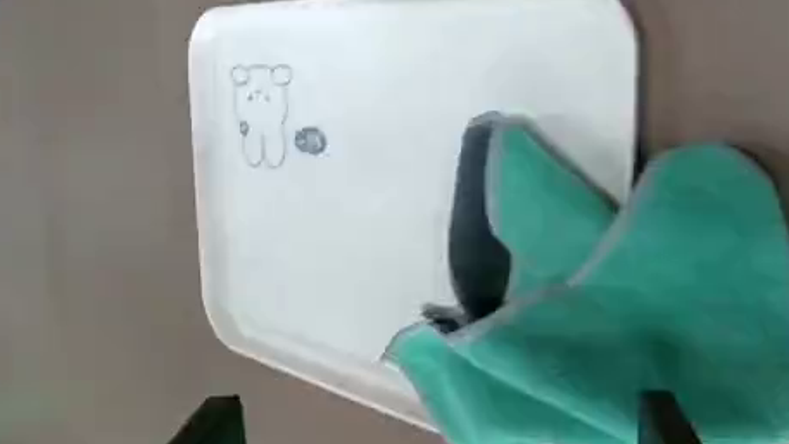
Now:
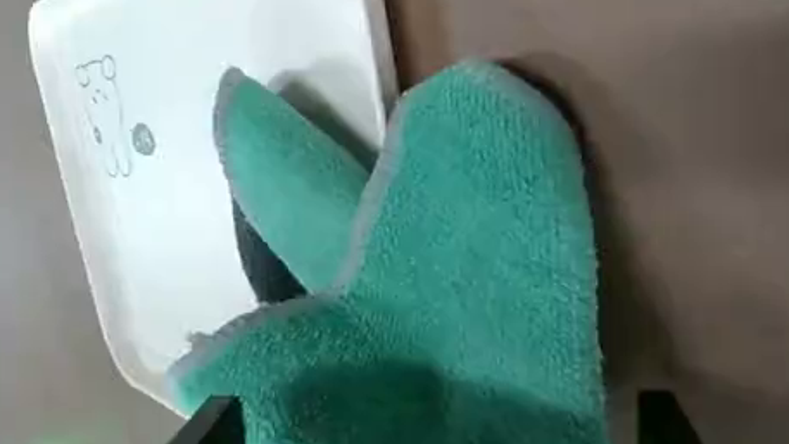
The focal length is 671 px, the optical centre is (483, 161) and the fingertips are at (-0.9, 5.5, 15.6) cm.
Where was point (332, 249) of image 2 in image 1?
[575, 253]
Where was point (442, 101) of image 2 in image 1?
[701, 166]
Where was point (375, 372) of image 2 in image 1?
[619, 335]
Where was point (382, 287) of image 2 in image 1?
[621, 282]
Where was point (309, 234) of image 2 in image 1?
[557, 241]
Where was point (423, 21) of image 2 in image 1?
[664, 106]
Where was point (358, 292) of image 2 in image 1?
[602, 283]
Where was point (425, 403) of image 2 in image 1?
[661, 358]
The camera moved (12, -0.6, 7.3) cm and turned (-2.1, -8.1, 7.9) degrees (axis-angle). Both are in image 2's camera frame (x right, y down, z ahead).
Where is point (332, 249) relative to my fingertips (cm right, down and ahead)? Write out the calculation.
Match in image 1: (575, 253)
Lens distortion: small
With the camera's turn undone = (575, 253) rotated by (2.1, 8.1, -7.9) degrees = (684, 210)
Shift in x = 684 - 332 = 352 px
Pixels from centre = 684 - 483 = 201 px
Depth = (focal length × move right - pixels from centre × move ahead) / shift = (671 × 12 - 201 × 7.3) / 352 = (8052 - 1467.3) / 352 = 6584.7 / 352 = 18.7 cm
Right of the camera = (x - centre x) × depth / focal length = (332 - 483) × 18.7 / 671 = -4.2 cm
Down from the camera = (y - centre y) × depth / focal length = (249 - 161) × 18.7 / 671 = 2.5 cm
Offset = (right, down, depth) - fingertips = (-4.2, 2.5, 18.7) - (-0.9, 5.5, 15.6) = (-3.3, -3.0, 3.1) cm
Is that point where the fingertips would close? no
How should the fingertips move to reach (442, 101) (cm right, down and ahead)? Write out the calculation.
Match in image 1: (701, 166)
Lens distortion: small
With the camera's turn undone = (701, 166) rotated by (2.1, 8.1, -7.9) degrees = (809, 102)
Shift in x = 809 - 442 = 367 px
Pixels from centre = 809 - 483 = 326 px
Depth = (focal length × move right - pixels from centre × move ahead) / shift = (671 × 12 - 326 × 7.3) / 367 = (8052 - 2379.8) / 367 = 5672.2 / 367 = 15.5 cm
Right of the camera = (x - centre x) × depth / focal length = (442 - 483) × 15.5 / 671 = -0.9 cm
Down from the camera = (y - centre y) × depth / focal length = (101 - 161) × 15.5 / 671 = -1.4 cm
Offset = (right, down, depth) - fingertips = (-0.9, -1.4, 15.5) - (-0.9, 5.5, 15.6) = (0.0, -6.9, -0.1) cm
Is that point where the fingertips would close? no
